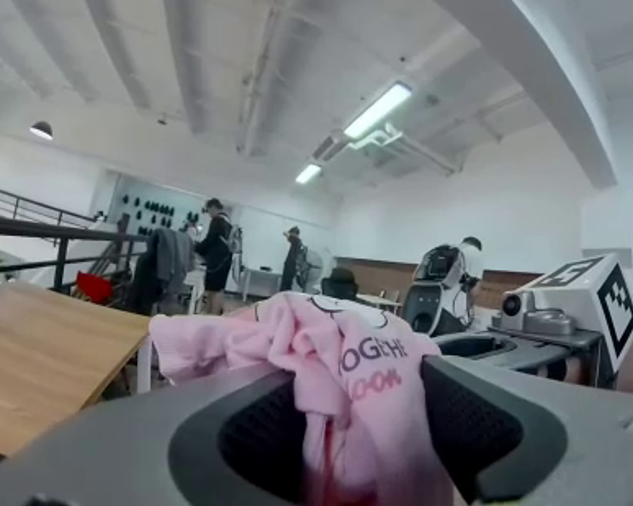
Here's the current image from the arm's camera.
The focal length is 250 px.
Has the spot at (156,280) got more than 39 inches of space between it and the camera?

yes

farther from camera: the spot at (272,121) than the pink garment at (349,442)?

yes

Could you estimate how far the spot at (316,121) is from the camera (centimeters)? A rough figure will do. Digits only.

373

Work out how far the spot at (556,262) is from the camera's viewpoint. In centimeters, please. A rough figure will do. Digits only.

160

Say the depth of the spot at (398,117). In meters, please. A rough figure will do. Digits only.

2.72

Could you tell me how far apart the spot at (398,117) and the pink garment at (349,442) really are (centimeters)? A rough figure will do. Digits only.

332

